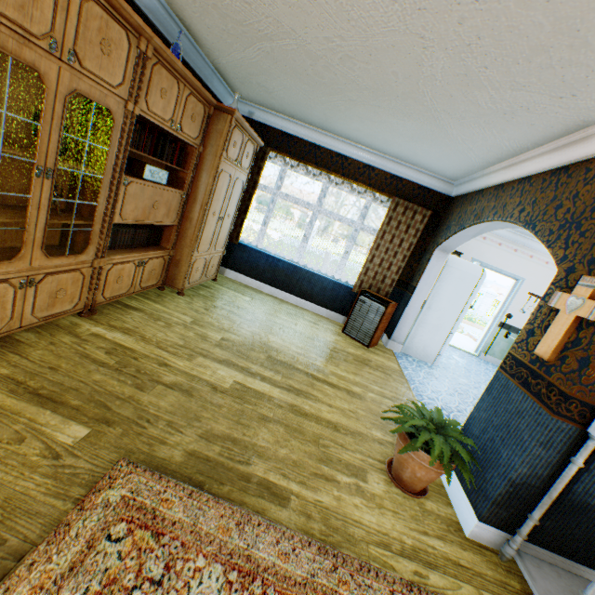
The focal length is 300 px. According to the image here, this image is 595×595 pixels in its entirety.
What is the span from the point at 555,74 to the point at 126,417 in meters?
3.81

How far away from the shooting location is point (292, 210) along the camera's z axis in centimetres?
7331

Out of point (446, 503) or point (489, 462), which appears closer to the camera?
point (489, 462)

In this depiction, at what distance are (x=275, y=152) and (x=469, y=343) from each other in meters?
8.01

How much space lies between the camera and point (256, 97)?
4934 mm

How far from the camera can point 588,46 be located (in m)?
1.76

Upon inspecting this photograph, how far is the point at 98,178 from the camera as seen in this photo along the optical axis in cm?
264

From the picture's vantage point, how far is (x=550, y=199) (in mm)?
2764

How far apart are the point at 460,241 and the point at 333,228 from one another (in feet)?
238

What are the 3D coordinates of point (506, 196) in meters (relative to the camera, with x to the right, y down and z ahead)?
(2.50, -1.21, 3.57)

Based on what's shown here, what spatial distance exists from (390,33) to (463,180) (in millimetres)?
3229

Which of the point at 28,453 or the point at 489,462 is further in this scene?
the point at 489,462

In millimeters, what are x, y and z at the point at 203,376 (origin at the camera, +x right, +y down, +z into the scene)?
(-885, 745, 2789)

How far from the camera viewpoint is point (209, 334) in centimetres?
361

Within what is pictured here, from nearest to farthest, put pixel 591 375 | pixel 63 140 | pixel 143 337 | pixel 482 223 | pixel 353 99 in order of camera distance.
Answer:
pixel 591 375 < pixel 63 140 < pixel 143 337 < pixel 353 99 < pixel 482 223

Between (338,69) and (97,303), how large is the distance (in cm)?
351

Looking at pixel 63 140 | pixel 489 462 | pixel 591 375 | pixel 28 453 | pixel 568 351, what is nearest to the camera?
pixel 28 453

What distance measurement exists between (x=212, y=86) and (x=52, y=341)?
4.35 meters

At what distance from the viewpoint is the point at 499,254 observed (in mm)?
7352

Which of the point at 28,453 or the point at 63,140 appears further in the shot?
the point at 63,140

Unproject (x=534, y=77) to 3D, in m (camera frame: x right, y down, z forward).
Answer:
(1.73, -1.60, 2.17)

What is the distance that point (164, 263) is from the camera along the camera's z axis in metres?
4.12

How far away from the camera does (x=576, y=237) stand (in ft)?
7.53
